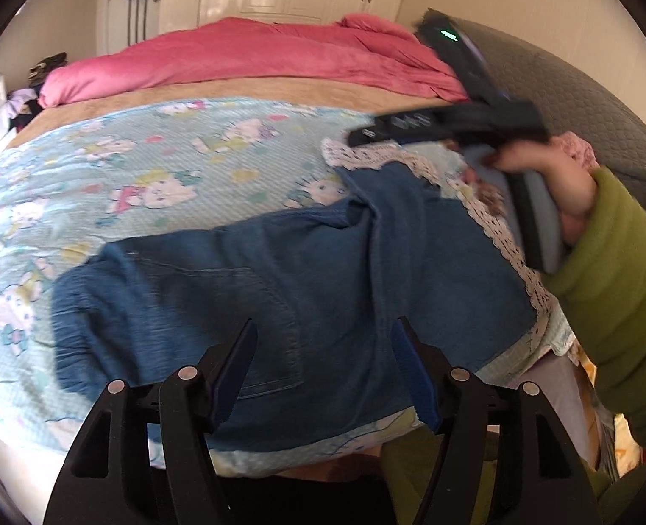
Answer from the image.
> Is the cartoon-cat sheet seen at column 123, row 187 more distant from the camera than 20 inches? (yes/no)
No
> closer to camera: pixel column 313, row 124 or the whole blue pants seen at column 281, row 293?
The whole blue pants seen at column 281, row 293
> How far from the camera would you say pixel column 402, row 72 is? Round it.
About 32 inches
